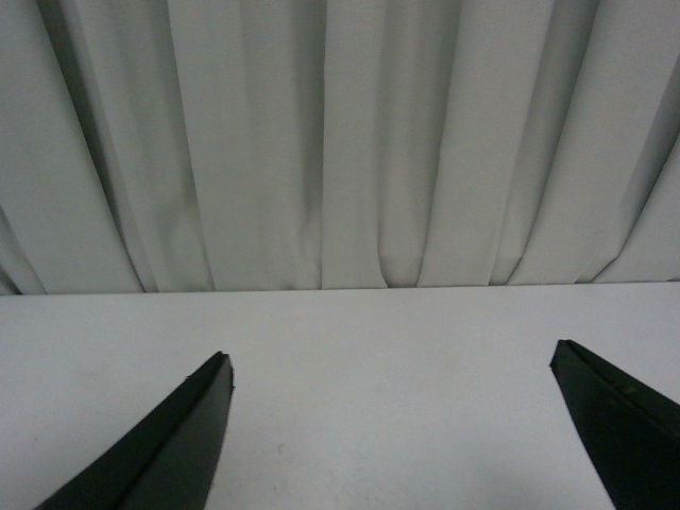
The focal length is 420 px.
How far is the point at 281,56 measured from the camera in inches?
15.19

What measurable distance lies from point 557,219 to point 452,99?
19.8cm

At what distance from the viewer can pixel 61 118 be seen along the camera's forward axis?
41.0 centimetres

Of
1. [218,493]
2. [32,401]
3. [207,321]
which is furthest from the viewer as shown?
[207,321]

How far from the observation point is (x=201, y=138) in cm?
41.4

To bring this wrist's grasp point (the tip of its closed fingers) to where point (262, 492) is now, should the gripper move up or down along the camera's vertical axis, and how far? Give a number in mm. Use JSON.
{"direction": "down", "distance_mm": 164}

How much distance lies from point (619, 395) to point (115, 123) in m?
0.452

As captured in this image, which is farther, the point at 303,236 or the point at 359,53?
the point at 303,236

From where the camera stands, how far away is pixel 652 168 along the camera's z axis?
0.468 metres

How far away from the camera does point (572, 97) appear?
1.376ft

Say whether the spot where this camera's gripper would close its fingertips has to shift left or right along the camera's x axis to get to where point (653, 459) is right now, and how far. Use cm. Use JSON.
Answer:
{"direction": "right", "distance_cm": 4.3}

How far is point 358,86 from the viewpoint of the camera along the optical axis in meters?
0.383

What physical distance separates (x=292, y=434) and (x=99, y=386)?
0.698ft

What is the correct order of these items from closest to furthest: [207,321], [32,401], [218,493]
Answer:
[218,493] → [32,401] → [207,321]

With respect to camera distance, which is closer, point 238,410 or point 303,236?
point 238,410

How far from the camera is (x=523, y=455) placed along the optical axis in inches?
14.27

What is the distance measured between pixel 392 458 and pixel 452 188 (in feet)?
0.902

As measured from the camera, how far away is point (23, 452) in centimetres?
37.0

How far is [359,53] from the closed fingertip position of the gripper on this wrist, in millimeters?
335

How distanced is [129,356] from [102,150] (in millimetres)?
225

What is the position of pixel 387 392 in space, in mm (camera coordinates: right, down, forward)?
(47, 132, 422)

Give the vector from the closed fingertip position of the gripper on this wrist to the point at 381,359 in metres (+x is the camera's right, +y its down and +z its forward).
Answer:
(0.037, 0.086, 0.360)

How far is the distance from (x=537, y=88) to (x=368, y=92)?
6.80 inches

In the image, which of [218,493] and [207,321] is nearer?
[218,493]

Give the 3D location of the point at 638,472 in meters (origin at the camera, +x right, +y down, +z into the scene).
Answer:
(0.052, 0.037, 0.073)

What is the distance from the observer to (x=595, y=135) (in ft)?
1.386

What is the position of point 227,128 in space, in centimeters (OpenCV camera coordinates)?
(-10.9, -12.8, 40.9)
